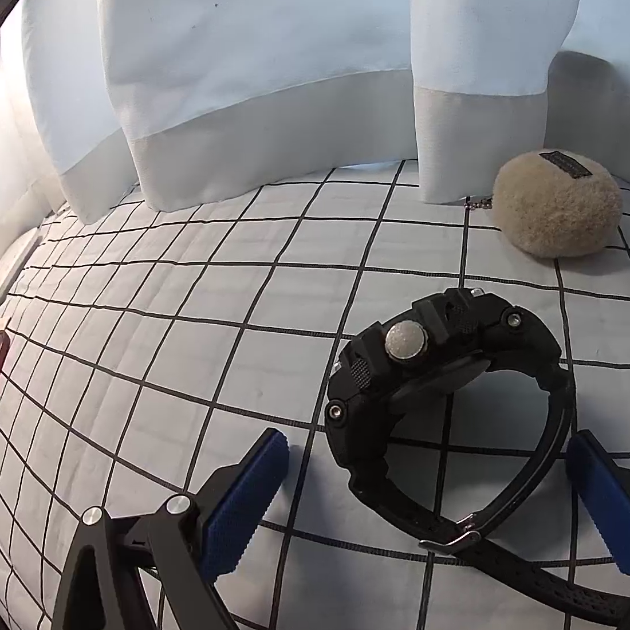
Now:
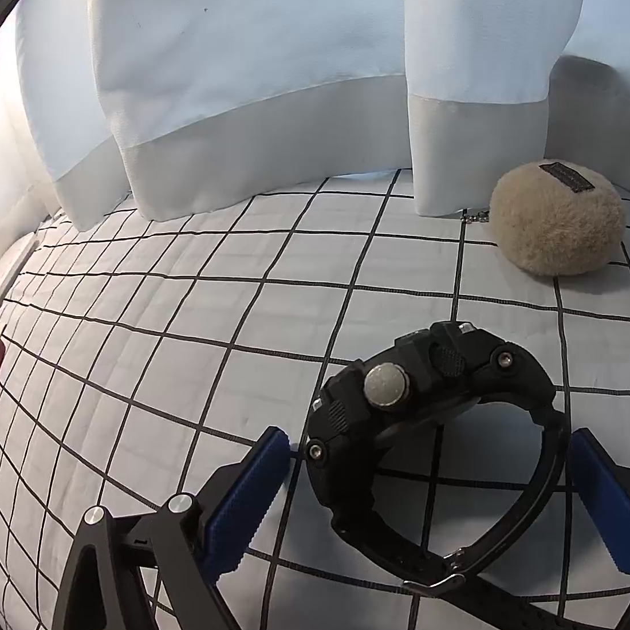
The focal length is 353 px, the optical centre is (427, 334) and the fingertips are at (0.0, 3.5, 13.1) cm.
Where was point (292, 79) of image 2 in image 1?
[302, 73]
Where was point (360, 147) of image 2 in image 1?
[367, 138]
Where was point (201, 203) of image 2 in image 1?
[210, 193]
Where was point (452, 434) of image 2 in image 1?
[461, 403]
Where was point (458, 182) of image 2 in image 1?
[462, 171]
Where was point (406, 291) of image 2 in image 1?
[414, 272]
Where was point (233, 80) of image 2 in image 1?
[245, 73]
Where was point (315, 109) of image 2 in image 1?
[324, 101]
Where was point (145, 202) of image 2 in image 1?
[154, 193]
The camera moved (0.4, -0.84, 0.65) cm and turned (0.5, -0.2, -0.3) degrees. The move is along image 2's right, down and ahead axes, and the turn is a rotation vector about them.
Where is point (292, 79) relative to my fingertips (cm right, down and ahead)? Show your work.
Same point in image 1: (302, 73)
Lens distortion: too large to triangulate
Depth ≈ 16.6 cm
Right of the camera ≈ -8.5 cm
Down from the camera ≈ -15.9 cm
Offset = (right, down, depth) − fingertips = (-8.5, -15.9, 16.6) − (0.0, 3.5, 13.1) = (-8.5, -19.4, 3.5) cm
Between the fingers? no
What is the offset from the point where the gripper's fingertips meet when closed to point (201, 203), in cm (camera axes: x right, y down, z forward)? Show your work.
Same point in image 1: (210, 193)
Lens distortion: too large to triangulate
Depth ≈ 19.2 cm
Right of the camera ≈ -15.5 cm
Down from the camera ≈ -9.0 cm
Offset = (right, down, depth) − fingertips = (-15.5, -9.0, 19.2) − (0.0, 3.5, 13.1) = (-15.5, -12.5, 6.1) cm
Between the fingers? no
